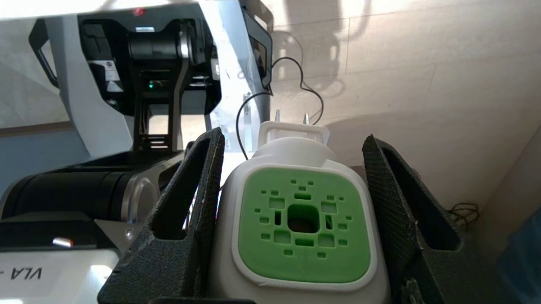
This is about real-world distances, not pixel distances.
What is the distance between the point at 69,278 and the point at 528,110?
1591 mm

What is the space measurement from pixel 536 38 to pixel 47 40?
1.482 m

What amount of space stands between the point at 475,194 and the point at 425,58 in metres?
0.934

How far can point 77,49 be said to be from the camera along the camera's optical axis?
85.2 cm

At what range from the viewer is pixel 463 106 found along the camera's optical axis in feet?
4.207

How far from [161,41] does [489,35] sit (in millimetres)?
1039

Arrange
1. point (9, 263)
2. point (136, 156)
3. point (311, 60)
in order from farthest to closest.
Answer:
point (311, 60)
point (136, 156)
point (9, 263)

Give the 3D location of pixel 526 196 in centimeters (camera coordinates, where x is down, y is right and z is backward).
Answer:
(19.5, 112.0, -142.3)

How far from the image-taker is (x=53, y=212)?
15.94 inches

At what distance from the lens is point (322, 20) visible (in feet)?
3.401

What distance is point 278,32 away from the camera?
1.060 metres

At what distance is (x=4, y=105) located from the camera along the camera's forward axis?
1.296 m

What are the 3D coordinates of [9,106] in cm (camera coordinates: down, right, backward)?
(-18.5, -106.2, -130.1)

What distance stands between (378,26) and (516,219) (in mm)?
1144

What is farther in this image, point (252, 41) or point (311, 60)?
point (311, 60)

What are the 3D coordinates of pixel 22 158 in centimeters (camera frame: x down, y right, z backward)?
(2.5, -98.6, -127.0)

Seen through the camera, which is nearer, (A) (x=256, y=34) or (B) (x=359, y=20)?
(A) (x=256, y=34)

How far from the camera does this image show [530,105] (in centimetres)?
127.7

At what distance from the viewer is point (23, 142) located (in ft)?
4.357

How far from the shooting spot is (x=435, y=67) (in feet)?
3.811

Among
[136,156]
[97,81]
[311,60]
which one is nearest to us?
[136,156]

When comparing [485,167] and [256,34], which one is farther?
[485,167]

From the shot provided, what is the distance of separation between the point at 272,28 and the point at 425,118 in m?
0.732
